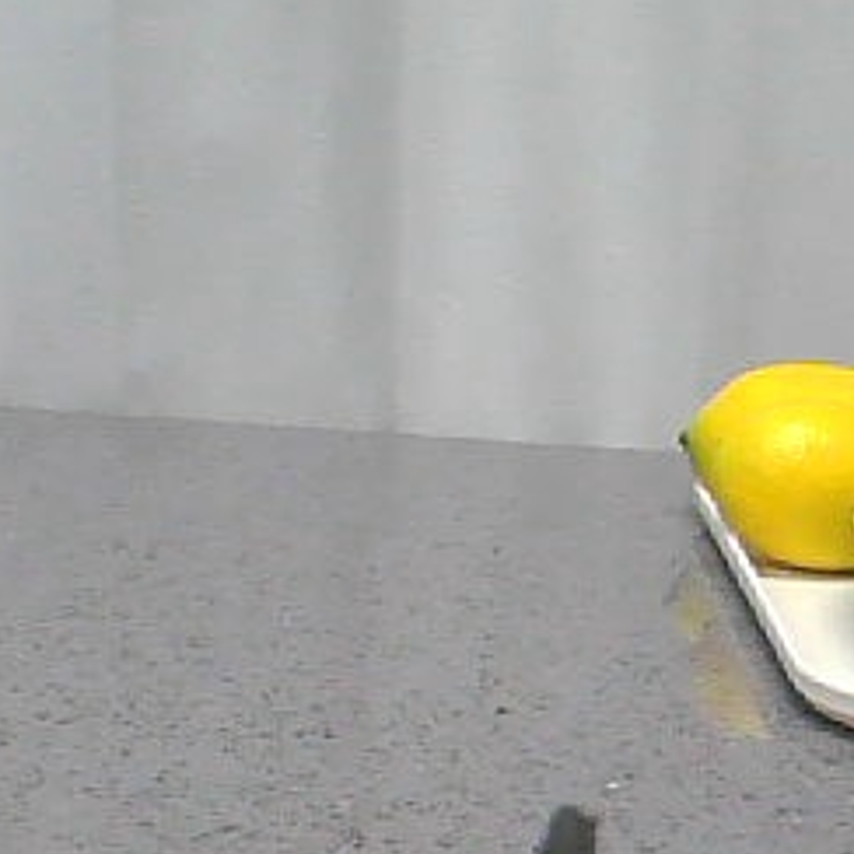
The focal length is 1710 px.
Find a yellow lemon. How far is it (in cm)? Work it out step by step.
Location: (789, 467)
Edges: (806, 400), (806, 568)
Size in the image = 568 - 400 = 168 px
Real size ≈ 5.7 cm
Distance = focal length * real size / size in the image = 1710 * 5.7 / 168 = 58.0 cm
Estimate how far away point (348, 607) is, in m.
0.54
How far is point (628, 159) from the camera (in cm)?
74.6
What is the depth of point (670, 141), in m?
0.74
